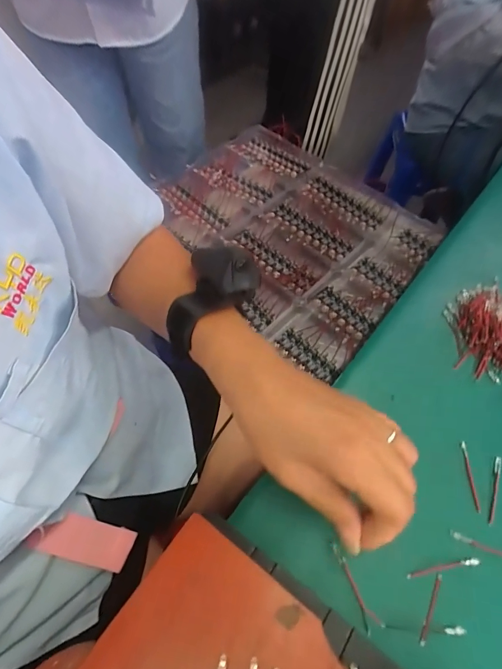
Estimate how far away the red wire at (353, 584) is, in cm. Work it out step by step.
Opposite edges: (336, 542), (377, 626)
Physical size ≈ 5.9 cm
Size in pixels = √((377 - 336)² + (626 - 542)²) = 93 px
Focal length ≈ 360 px
Distance = focal length × physical size / size in pixels = 360 × 5.9 / 93 = 22.8 cm
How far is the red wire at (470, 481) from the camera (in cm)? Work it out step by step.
Opposite edges: (461, 441), (478, 513)
Physical size ≈ 5.4 cm
Size in pixels = √((478 - 461)² + (513 - 441)²) = 74 px
Distance = focal length × physical size / size in pixels = 360 × 5.4 / 74 = 26.3 cm
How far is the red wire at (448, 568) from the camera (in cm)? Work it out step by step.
Opposite edges: (406, 575), (479, 560)
Physical size ≈ 4.8 cm
Size in pixels = √((479 - 406)² + (575 - 560)²) = 75 px
Distance = focal length × physical size / size in pixels = 360 × 4.8 / 75 = 23.0 cm
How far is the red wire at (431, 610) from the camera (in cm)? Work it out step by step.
Opposite edges: (440, 574), (421, 646)
Physical size ≈ 4.6 cm
Size in pixels = √((440 - 421)² + (646 - 574)²) = 74 px
Distance = focal length × physical size / size in pixels = 360 × 4.6 / 74 = 22.4 cm
